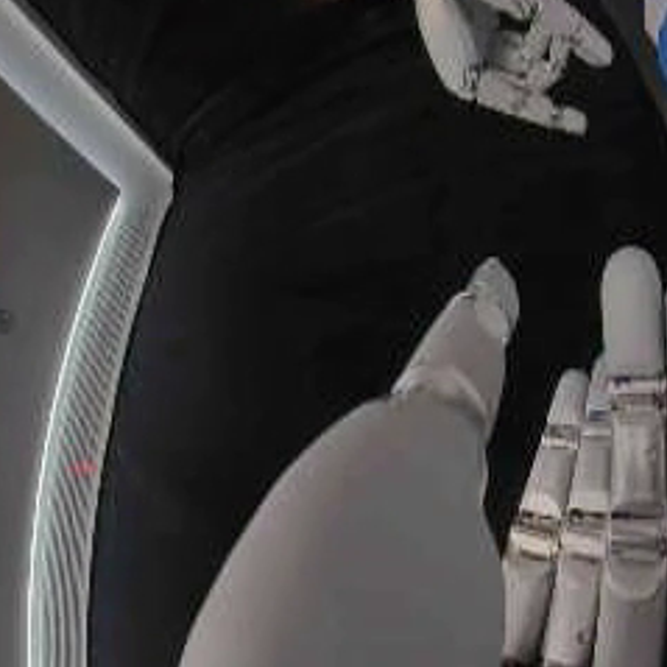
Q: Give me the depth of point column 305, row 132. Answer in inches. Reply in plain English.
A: Close to 56.8 inches.
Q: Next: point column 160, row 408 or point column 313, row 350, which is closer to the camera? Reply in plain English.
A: Point column 313, row 350, it seems.
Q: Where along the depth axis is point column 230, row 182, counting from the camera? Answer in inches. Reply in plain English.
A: Maybe 61.7 inches.
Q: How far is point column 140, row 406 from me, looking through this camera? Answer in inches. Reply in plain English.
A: Close to 46.8 inches.
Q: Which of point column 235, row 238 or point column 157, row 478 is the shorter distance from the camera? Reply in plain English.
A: Point column 157, row 478 is closer to the camera.
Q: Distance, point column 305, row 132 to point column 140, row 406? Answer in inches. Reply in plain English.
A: That's roughly 36.9 inches.
